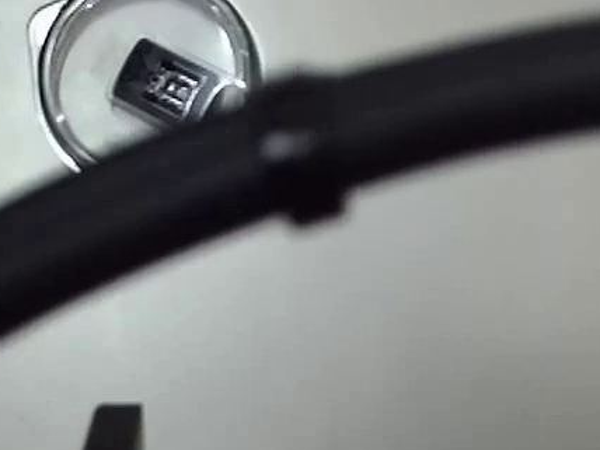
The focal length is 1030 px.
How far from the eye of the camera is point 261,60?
0.387 meters

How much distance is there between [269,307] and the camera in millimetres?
376

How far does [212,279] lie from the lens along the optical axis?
377 mm

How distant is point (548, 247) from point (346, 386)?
89 millimetres

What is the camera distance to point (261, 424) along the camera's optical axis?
371mm

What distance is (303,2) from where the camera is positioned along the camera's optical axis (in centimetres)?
39.1

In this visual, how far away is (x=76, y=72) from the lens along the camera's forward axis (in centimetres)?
38.3

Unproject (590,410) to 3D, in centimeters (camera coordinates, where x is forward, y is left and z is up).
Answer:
(37.6, -10.5, -6.7)

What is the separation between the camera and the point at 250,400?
372 millimetres

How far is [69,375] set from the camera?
1.215ft

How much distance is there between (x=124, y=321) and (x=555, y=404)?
16.0 centimetres

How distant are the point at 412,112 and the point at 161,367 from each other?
1.007 ft

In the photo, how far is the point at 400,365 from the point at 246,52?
12.7 cm

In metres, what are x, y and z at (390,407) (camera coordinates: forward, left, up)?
(0.373, -0.033, -0.067)

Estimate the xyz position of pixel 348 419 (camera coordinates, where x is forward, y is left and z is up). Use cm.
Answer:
(37.2, -1.7, -7.1)

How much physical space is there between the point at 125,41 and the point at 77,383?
128 millimetres

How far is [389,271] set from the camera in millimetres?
380
